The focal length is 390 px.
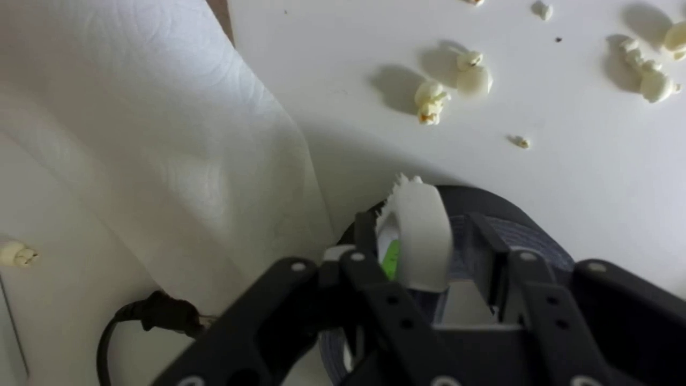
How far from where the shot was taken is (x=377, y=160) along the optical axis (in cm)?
23.5

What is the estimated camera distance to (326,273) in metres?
0.12

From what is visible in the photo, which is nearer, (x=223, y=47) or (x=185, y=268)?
(x=223, y=47)

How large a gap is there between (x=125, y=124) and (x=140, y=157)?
19 millimetres

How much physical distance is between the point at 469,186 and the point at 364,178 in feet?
0.21

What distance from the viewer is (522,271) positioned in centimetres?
11.6

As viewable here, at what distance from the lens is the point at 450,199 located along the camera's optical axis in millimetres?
216

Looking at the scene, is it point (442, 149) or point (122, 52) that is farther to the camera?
point (442, 149)

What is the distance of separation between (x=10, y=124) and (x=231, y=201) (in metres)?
0.14

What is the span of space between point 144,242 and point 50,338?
0.371 feet

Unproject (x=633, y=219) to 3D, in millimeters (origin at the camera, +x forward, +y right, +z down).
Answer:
(245, 179, 16)

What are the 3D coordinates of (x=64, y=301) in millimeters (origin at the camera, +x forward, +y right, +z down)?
(270, -193, 73)

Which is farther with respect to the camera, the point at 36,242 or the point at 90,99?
the point at 36,242

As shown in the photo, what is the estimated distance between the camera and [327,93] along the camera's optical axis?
0.22m

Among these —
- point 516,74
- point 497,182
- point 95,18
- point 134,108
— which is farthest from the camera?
point 497,182

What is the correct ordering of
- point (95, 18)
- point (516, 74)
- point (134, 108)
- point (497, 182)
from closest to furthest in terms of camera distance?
point (95, 18), point (134, 108), point (516, 74), point (497, 182)

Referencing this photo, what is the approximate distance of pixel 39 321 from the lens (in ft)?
0.91

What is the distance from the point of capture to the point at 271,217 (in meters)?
0.23

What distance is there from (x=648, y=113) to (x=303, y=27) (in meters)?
0.20

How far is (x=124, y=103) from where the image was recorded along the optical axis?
0.643 feet

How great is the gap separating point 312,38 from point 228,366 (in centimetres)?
17.9

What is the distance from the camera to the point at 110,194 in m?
0.24

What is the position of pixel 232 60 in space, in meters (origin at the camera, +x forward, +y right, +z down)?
(0.208, -0.059, -0.071)
